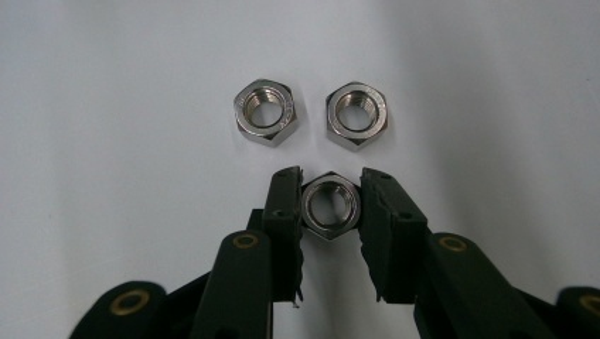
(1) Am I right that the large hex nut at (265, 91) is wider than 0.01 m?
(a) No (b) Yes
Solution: b
